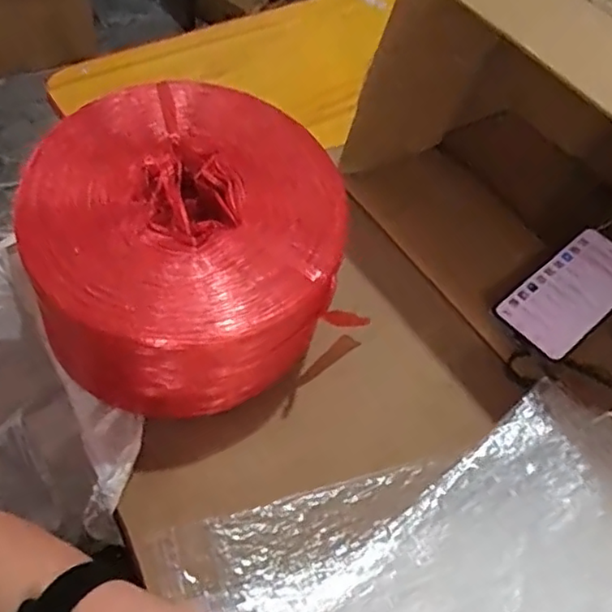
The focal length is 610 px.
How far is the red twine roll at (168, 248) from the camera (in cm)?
52.2
